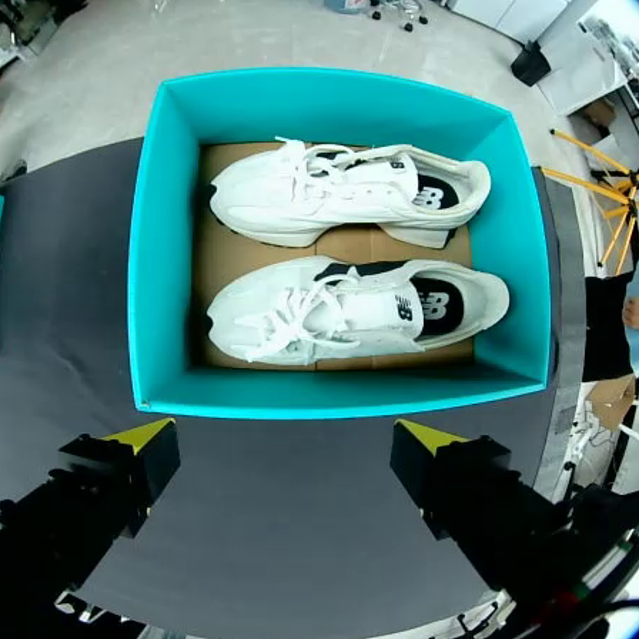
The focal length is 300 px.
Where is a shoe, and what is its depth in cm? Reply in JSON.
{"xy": [297, 313], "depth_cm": 24.7}
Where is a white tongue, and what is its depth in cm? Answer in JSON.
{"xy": [391, 307], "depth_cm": 24.5}
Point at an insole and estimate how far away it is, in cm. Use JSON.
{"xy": [440, 295], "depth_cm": 28.9}
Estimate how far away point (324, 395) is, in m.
0.238
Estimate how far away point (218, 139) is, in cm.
31.8
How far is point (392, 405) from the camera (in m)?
0.205
